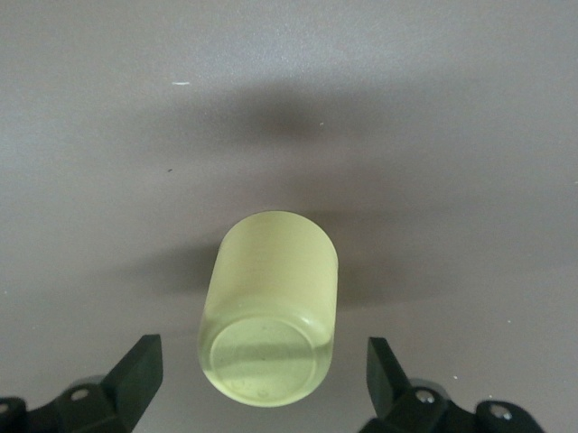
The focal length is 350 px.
| the yellow cup at (269, 311) observed depth | 13.2 cm |
| point (546, 42) observed depth | 17.5 cm |
| point (44, 154) observed depth | 20.0 cm |
| point (277, 392) observed depth | 14.5 cm |
| point (311, 171) observed depth | 20.0 cm |
| point (35, 160) observed depth | 20.1 cm |
